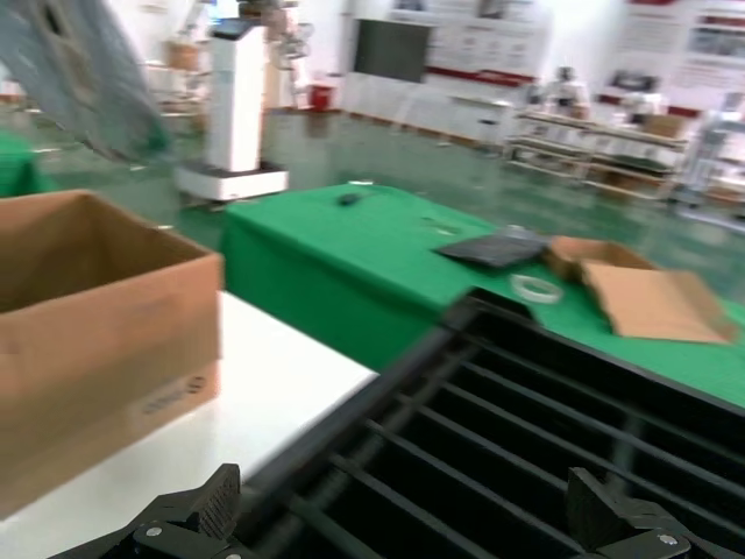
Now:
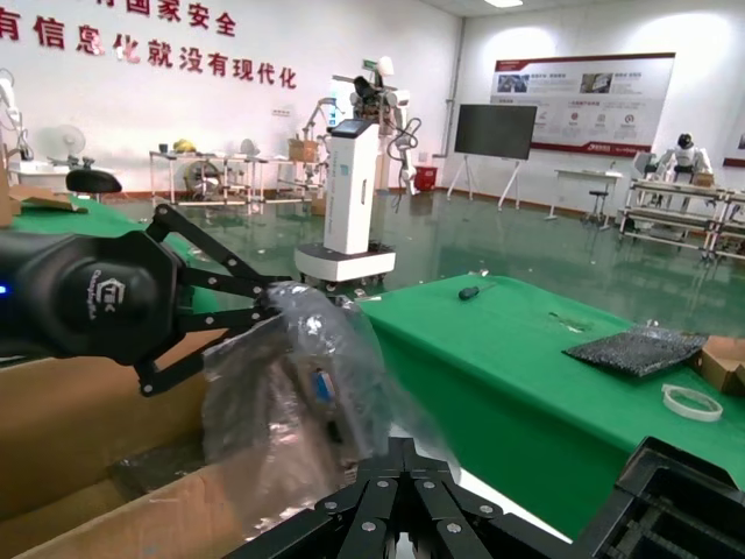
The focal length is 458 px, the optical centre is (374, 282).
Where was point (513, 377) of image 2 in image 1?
[382, 271]
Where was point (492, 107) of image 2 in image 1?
[391, 25]
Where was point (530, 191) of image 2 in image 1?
[425, 117]
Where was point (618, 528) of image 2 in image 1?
[435, 357]
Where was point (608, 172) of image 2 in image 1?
[497, 101]
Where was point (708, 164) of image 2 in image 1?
[586, 98]
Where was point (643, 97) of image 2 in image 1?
[532, 26]
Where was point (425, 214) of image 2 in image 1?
[321, 136]
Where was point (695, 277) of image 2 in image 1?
[567, 204]
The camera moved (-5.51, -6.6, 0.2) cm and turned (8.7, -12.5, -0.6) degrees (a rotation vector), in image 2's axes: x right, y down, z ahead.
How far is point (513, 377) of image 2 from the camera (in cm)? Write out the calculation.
In image 1: (382, 271)
Lens distortion: small
With the camera's turn undone = (382, 271) rotated by (-8.7, 12.5, 0.6) degrees = (484, 342)
Shift in y = 342 - 377 = -35 px
Pixels from centre = 342 - 282 = 60 px
Depth = (focal length × move down - pixels from centre × move ahead) / shift = (458 × (-6.6) - 60 × 0.2) / (-35) = (-3022.8 - 12) / (-35) = -3034.8 / (-35) = 86.7 cm
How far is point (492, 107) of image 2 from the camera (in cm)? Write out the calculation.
In image 1: (391, 25)
Lens distortion: small
With the camera's turn undone = (391, 25) rotated by (-8.7, 12.5, 0.6) degrees = (491, 104)
Shift in y = 104 - 107 = -3 px, too small to triangulate
Estimated depth ≈ 659.1 cm
